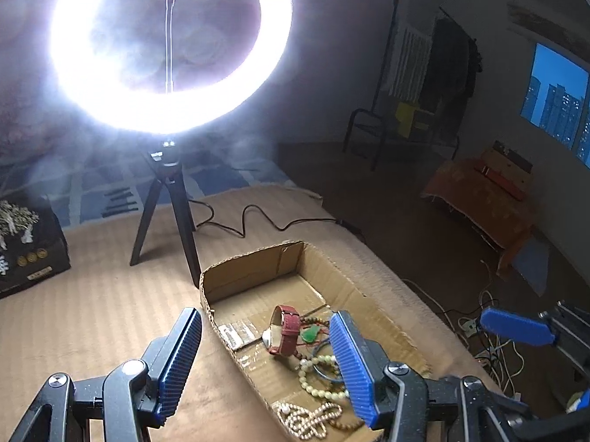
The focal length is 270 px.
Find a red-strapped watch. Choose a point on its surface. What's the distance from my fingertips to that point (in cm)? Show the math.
Where the fingertips would meet: pixel (262, 316), depth ≈ 13.1 cm
Red-strapped watch: pixel (285, 336), depth ≈ 27.5 cm
Ahead = object depth - fingertip depth = 27.5 - 13.1 = 14.4 cm
Right of the fingertips ≈ 2.4 cm
Down from the fingertips ≈ 6.1 cm
Straight-line distance = √(ahead² + right² + down²) = √(14.4² + 2.4² + 6.1²) = 15.8 cm
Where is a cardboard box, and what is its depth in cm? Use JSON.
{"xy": [241, 290], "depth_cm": 38.0}
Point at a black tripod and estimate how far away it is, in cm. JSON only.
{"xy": [166, 165], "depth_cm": 31.6}
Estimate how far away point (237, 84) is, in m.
0.270
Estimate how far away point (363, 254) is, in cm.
49.7
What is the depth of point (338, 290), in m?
0.358
